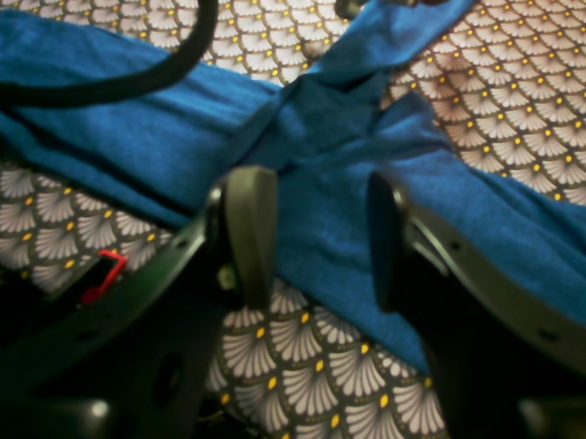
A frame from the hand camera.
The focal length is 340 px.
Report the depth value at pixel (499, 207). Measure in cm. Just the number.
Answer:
19.9
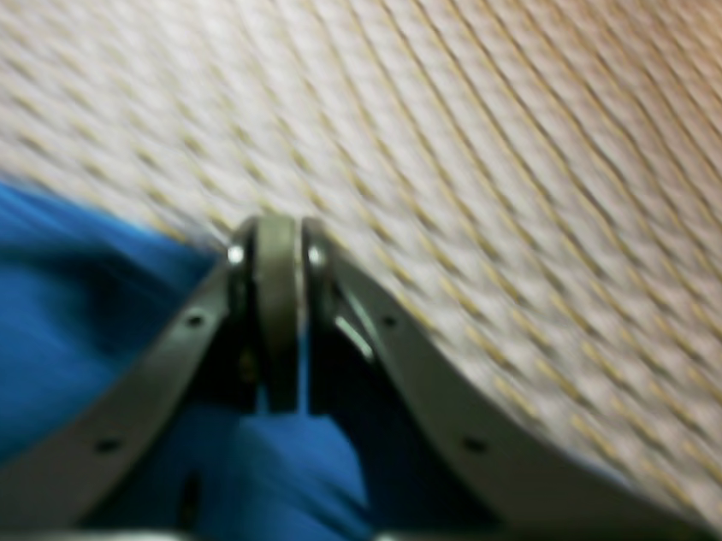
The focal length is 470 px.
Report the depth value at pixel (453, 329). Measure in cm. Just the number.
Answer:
25.5
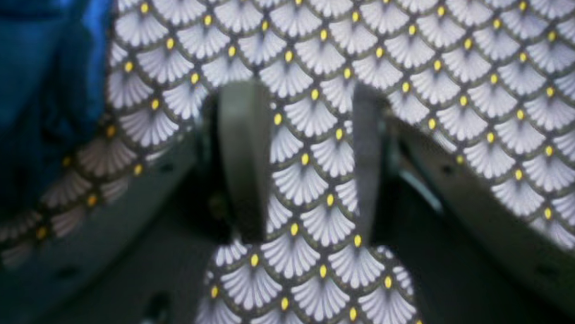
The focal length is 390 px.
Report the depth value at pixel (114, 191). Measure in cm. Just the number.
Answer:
22.1
